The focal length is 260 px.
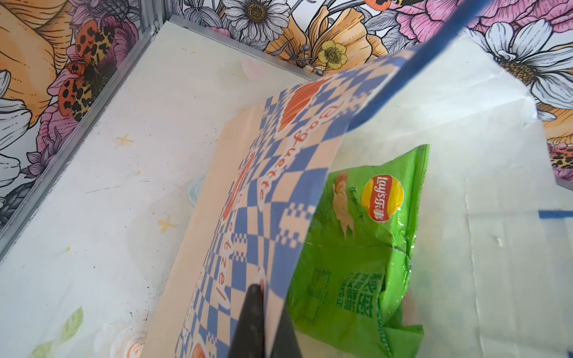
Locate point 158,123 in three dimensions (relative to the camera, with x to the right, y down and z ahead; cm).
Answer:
(-20.3, -8.2, 38.5)

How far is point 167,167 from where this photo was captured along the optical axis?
369mm

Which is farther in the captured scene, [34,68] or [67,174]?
[67,174]

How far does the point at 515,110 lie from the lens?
0.215m

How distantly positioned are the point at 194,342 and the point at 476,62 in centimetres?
24.6

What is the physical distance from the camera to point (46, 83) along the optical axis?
29.8 cm

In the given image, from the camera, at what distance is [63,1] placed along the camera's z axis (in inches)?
10.86

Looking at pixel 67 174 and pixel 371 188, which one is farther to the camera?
pixel 67 174

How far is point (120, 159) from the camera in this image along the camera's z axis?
1.151 ft

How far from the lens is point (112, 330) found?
29.2 centimetres

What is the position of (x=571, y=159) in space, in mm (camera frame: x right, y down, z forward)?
(623, -44, 626)

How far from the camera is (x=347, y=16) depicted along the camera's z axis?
43.2 centimetres

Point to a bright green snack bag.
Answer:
[363, 250]

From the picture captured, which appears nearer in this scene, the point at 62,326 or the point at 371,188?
the point at 371,188

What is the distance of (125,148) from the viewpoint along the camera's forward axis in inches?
14.09

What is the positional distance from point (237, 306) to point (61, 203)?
34.2 centimetres

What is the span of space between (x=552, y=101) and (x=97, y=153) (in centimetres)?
77.6

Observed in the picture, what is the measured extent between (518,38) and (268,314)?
55.4cm
